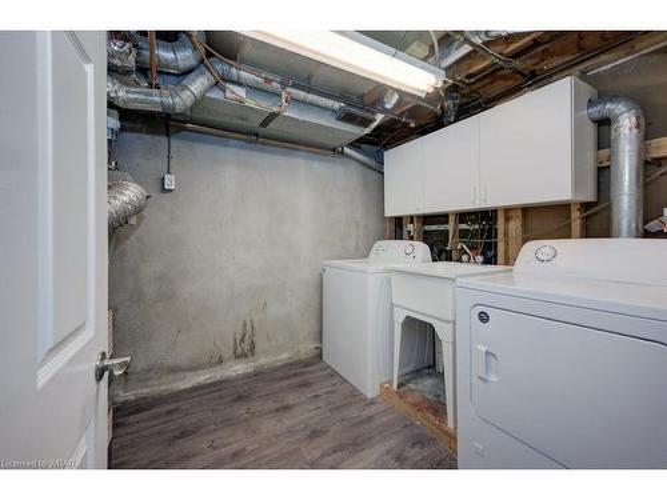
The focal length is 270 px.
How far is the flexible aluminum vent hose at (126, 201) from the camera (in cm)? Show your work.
Opposite edges: (118, 180), (118, 227)
Physical span ≈ 27.4 cm
Span in the image = 227 − 180 = 47 px
Distance from the camera = focal length × physical span ÷ span in the image = 270 × 27.4 ÷ 47 = 157.4 cm
